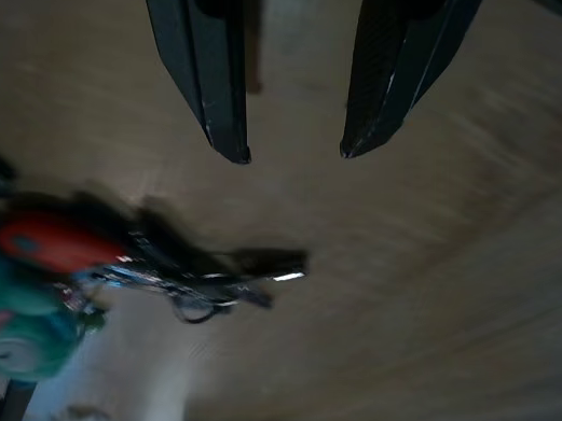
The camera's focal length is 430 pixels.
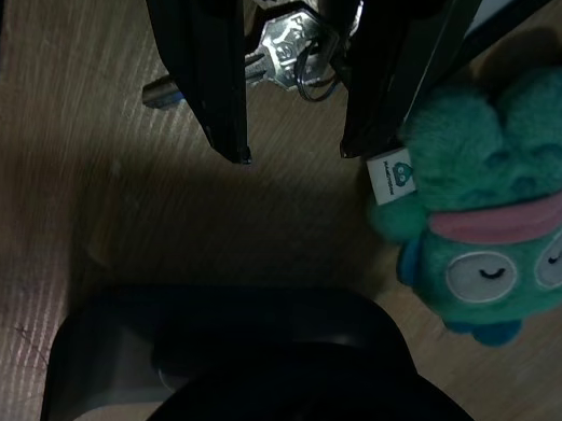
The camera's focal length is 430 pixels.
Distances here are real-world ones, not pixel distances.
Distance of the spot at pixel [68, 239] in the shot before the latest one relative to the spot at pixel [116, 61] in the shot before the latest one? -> 0.090m
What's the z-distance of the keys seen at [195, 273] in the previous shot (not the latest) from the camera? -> 0.205m
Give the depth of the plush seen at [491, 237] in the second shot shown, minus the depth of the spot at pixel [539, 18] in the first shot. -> 0.045m
